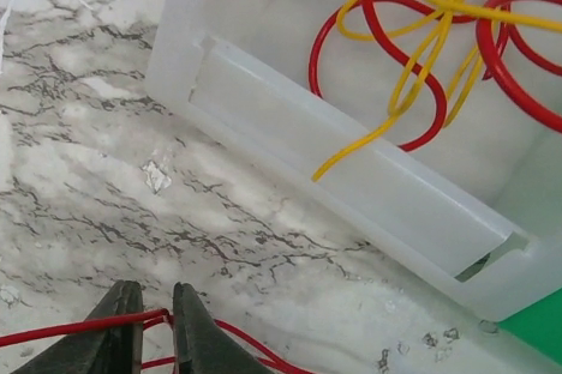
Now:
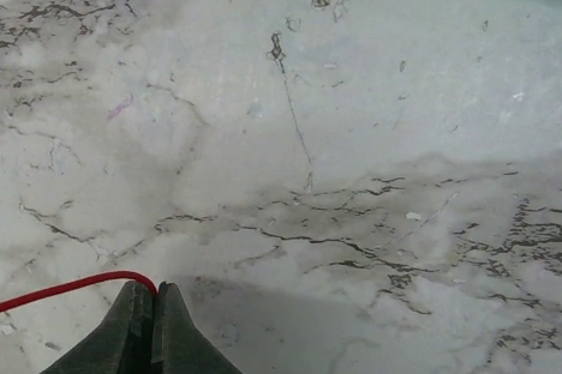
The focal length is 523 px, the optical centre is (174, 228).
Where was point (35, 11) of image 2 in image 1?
[184, 235]
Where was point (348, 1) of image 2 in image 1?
[450, 351]
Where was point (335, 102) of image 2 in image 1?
out of view
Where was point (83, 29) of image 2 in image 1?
[224, 270]
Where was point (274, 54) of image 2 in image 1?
[380, 364]
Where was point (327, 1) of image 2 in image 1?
[434, 343]
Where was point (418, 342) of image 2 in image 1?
out of view
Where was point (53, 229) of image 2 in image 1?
out of view
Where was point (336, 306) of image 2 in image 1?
out of view
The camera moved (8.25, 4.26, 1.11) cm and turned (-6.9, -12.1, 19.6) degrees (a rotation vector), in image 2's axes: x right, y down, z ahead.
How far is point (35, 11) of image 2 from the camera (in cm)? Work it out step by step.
Same point in image 1: (184, 235)
Lens distortion: small
With the camera's turn undone = (184, 235) rotated by (6.9, 12.1, -19.6) degrees = (286, 149)
Parallax in x = 286 - 35 = 251 px
Pixels from centre = 286 - 174 = 112 px
Depth = (focal length × move right - pixels from centre × move ahead) / parallax = (523 × 8.25 - 112 × 1.11) / 251 = (4314.75 - 124.32) / 251 = 4190.43 / 251 = 16.7 cm
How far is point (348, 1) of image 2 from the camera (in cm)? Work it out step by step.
Same point in image 1: (450, 351)
Lens distortion: small
With the camera's turn undone = (450, 351) rotated by (6.9, 12.1, -19.6) degrees = (625, 167)
Parallax in x = 625 - 348 = 277 px
Pixels from centre = 625 - 174 = 451 px
Depth = (focal length × move right - pixels from centre × move ahead) / parallax = (523 × 8.25 - 451 × 1.11) / 277 = (4314.75 - 500.61) / 277 = 3814.14 / 277 = 13.8 cm
